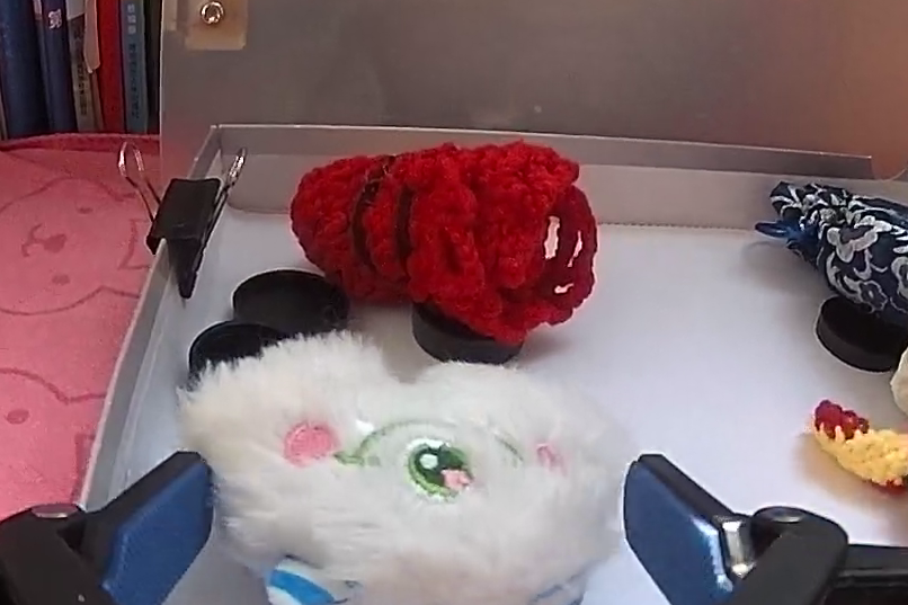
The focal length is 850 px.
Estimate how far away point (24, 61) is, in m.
0.31
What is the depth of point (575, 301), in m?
0.23
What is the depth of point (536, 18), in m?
0.30
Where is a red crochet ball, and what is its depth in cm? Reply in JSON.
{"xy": [487, 238], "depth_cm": 21.0}
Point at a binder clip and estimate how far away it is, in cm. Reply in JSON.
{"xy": [186, 212], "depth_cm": 22.7}
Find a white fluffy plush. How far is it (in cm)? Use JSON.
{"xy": [436, 512], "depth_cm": 14.3}
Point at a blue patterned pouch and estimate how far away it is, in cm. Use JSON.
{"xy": [887, 258], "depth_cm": 22.8}
